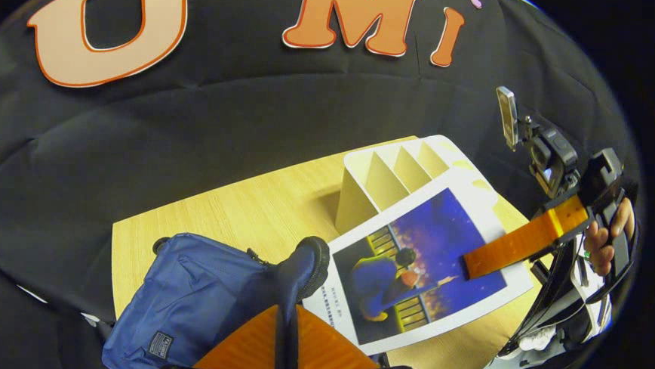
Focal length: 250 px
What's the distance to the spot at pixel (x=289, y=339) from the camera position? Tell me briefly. Close to 93 millimetres.
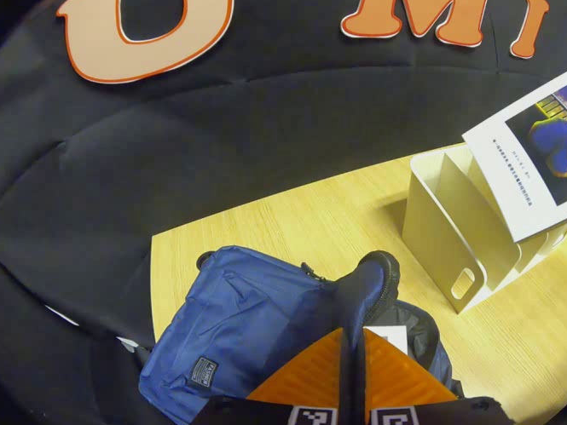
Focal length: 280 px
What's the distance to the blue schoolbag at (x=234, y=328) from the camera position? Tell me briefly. Close to 307 millimetres.
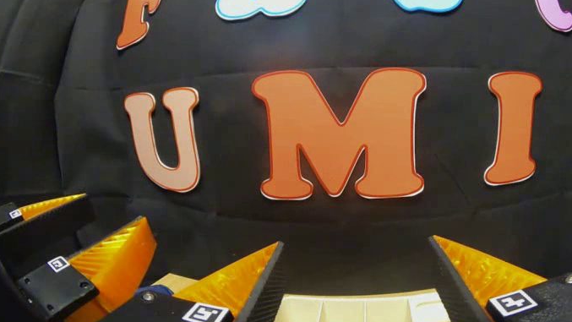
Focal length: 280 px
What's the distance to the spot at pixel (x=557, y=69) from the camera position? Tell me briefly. Close to 365 millimetres.
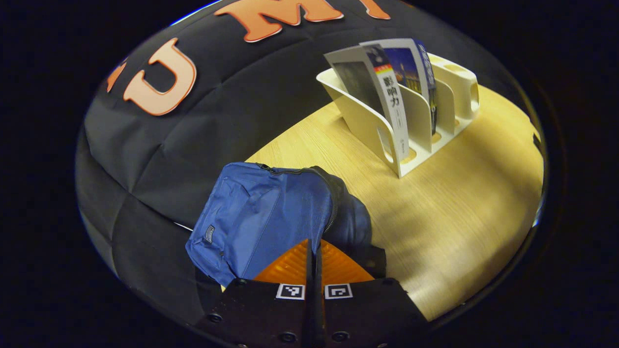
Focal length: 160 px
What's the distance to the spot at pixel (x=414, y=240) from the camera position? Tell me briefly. Close to 184 millimetres.
